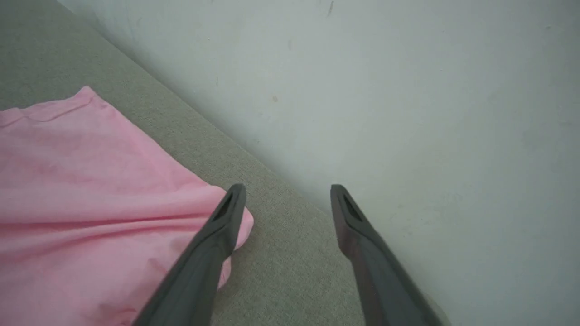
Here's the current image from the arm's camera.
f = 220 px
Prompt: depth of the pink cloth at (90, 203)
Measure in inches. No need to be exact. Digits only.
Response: 8

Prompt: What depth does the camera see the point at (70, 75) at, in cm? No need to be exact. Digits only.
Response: 31

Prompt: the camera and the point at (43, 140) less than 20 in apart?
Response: yes

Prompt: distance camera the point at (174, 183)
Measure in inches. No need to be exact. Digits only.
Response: 10

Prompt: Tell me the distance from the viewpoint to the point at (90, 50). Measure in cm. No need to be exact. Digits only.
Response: 36

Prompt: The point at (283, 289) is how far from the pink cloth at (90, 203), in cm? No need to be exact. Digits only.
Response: 21

